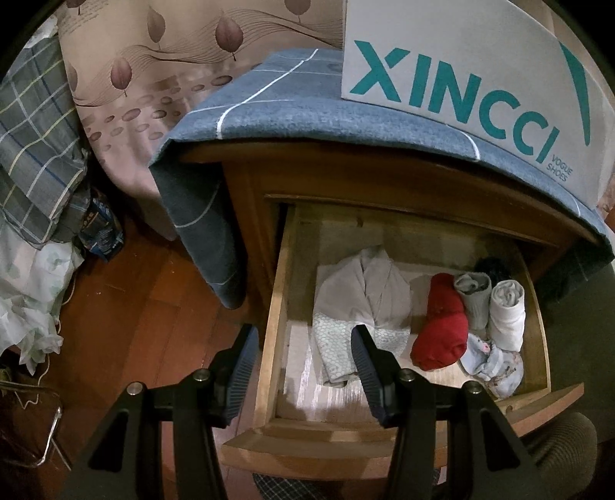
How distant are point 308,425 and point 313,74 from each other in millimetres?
338

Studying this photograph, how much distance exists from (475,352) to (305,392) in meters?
0.237

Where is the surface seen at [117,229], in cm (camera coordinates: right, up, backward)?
(-67.4, 12.4, -65.5)

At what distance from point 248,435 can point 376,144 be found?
0.212 metres

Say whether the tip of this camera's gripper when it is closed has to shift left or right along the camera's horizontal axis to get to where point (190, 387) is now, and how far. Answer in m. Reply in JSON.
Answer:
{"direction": "left", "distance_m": 0.038}

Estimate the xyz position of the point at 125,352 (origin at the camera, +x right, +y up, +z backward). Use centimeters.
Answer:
(-51.2, -25.7, -50.3)

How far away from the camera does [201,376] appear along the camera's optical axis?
0.073m

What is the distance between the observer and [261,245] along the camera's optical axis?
26.3cm

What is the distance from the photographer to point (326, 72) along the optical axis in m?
0.184

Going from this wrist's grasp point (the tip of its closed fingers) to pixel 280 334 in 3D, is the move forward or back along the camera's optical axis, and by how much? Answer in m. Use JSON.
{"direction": "forward", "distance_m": 0.106}

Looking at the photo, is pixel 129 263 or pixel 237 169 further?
pixel 129 263

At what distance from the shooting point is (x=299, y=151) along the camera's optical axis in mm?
126

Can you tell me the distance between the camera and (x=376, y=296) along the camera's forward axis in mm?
262

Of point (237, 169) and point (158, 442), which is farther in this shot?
point (237, 169)

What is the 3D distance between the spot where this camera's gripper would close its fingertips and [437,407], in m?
0.085

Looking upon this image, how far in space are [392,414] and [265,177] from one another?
0.591ft

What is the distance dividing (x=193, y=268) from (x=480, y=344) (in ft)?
2.325

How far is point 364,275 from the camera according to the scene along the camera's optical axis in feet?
0.890

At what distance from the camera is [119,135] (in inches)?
15.30

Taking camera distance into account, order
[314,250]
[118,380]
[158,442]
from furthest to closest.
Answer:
1. [118,380]
2. [314,250]
3. [158,442]

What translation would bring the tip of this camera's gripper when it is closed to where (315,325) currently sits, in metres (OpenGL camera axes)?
(0.014, -0.036, -0.135)

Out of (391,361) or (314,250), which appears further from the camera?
(314,250)

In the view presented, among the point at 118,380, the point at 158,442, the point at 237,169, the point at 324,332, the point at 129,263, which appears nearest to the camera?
the point at 158,442

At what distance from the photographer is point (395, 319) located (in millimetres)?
265

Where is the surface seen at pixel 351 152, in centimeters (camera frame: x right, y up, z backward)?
(2.7, 6.1, -12.0)

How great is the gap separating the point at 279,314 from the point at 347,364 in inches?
3.52

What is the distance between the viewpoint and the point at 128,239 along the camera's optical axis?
71.8 centimetres
